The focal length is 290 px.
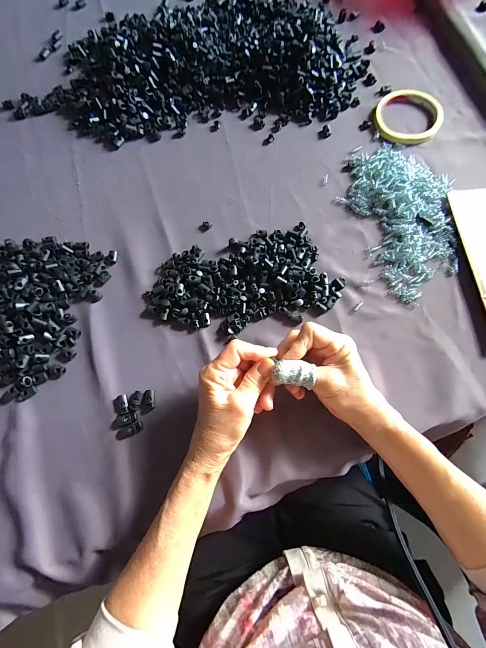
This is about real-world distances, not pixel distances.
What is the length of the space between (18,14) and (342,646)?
0.928 meters

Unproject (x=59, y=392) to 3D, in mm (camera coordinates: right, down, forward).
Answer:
(-203, 75, 324)

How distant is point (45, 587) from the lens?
29.7cm

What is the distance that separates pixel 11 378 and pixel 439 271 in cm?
51.9

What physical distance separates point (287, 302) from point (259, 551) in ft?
0.996

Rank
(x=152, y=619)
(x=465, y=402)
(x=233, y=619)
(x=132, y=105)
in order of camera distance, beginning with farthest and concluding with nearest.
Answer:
1. (x=132, y=105)
2. (x=465, y=402)
3. (x=233, y=619)
4. (x=152, y=619)

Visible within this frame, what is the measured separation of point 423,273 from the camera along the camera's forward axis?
36.4 centimetres

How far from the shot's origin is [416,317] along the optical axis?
0.352m

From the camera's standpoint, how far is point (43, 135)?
411 mm

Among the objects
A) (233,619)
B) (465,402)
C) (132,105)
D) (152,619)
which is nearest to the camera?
(152,619)

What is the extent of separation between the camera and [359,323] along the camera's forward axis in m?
0.348

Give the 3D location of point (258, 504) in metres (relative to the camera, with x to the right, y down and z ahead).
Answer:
(0.017, 0.196, 0.319)

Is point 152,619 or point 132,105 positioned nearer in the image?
point 152,619

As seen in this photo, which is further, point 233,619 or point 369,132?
point 369,132

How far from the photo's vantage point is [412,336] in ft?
1.140

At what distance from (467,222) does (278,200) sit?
0.802 feet

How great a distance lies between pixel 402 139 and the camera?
1.360 ft

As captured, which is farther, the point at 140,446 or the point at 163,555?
the point at 140,446

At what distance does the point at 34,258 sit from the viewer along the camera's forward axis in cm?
35.9

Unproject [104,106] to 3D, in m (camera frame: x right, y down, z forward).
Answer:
(-0.192, -0.301, 0.405)

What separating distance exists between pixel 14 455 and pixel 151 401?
0.150m

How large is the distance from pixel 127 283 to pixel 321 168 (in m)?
0.304

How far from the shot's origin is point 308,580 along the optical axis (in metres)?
0.289
